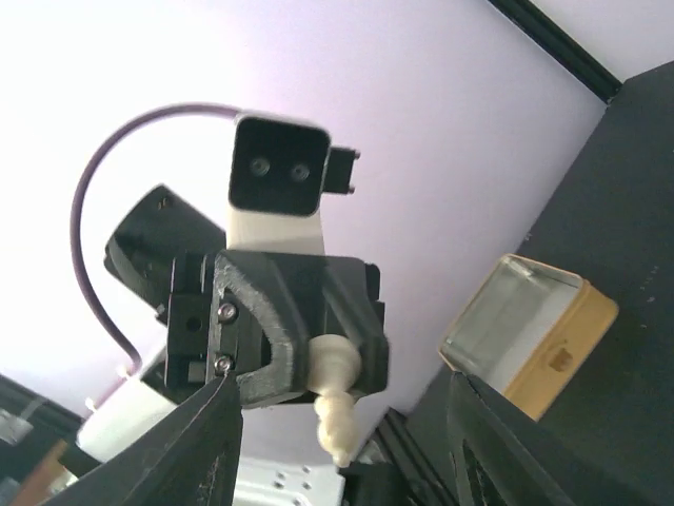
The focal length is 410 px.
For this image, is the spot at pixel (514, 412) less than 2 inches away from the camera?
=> no
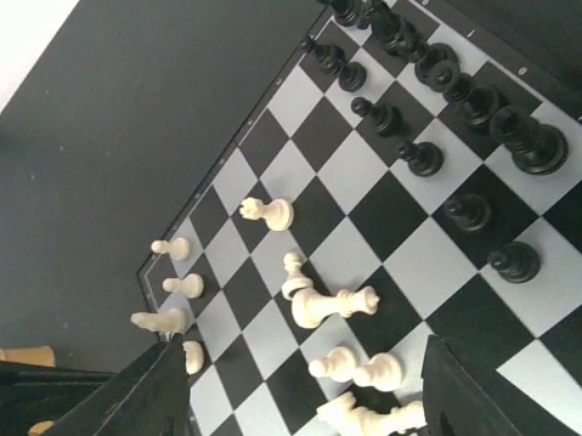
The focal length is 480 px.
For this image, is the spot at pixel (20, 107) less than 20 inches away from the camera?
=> no
